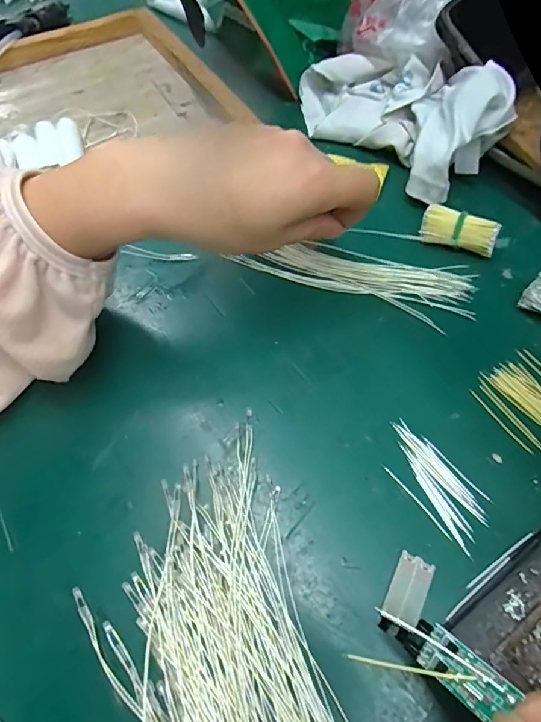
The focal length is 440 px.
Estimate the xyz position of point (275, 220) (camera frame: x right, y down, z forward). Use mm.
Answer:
(2, -73, 231)

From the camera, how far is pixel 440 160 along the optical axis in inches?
12.50

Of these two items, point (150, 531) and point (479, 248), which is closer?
point (150, 531)

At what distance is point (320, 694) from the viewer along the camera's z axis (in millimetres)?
190

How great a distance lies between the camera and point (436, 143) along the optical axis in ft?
1.056

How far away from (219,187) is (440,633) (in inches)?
8.19

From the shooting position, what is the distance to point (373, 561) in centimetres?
21.9

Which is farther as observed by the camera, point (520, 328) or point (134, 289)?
point (134, 289)

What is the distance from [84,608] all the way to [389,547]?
0.151m

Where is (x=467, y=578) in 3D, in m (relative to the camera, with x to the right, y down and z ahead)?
(0.095, 0.105, 0.214)

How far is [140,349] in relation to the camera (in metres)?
0.294

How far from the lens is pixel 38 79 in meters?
0.482

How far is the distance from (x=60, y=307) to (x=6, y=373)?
0.203 ft

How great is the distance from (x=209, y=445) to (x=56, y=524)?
3.55 inches

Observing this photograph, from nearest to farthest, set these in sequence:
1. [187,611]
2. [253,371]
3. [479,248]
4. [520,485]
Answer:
[187,611] → [520,485] → [253,371] → [479,248]

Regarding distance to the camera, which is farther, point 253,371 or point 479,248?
point 479,248

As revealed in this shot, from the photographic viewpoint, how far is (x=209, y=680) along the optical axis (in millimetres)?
195

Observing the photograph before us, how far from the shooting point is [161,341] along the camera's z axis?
0.297 meters

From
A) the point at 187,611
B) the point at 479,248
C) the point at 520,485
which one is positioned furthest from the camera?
the point at 479,248

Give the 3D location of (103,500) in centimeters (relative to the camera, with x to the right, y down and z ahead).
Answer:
(-9.1, 7.6, 24.2)

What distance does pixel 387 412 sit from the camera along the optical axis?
261 mm

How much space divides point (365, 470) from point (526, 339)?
0.137 m

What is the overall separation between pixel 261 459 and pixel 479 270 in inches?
7.99
